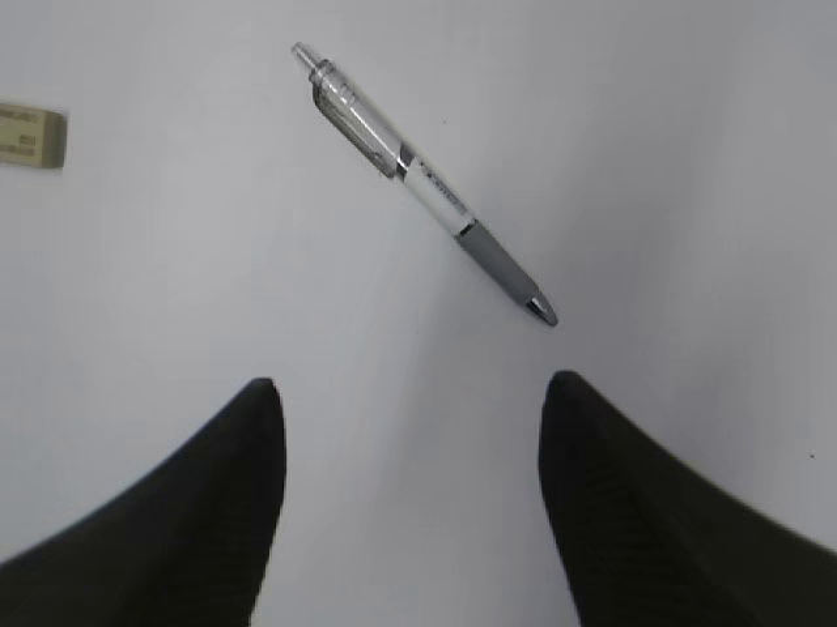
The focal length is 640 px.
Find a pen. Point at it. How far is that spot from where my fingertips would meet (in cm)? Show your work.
Where the fingertips would meet: pixel (414, 424), depth ≈ 12.1 cm
Pen: pixel (427, 184), depth ≈ 24.6 cm
Forward = object depth − fingertip depth = 24.6 − 12.1 = 12.5 cm
Right of the fingertips ≈ 0.4 cm
Down from the fingertips ≈ -6.6 cm
Distance = √(forward² + right² + down²) = √(12.5² + 0.4² + (-6.6)²) = 14.1 cm
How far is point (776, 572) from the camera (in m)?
0.063
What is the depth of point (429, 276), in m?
0.260
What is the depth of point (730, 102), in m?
0.255
